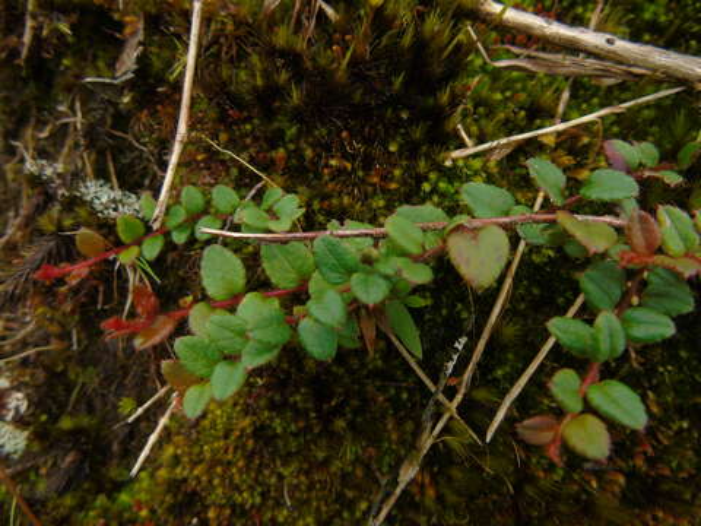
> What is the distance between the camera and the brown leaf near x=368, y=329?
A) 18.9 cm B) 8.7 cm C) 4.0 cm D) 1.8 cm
B)
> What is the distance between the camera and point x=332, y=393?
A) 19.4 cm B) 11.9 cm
B)
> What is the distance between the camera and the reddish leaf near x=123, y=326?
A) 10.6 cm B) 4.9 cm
A)
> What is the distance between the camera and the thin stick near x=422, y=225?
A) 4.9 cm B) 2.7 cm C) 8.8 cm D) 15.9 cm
C)
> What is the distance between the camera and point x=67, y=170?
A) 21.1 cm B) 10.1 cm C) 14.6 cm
C)
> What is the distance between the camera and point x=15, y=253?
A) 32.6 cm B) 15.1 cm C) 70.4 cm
B)
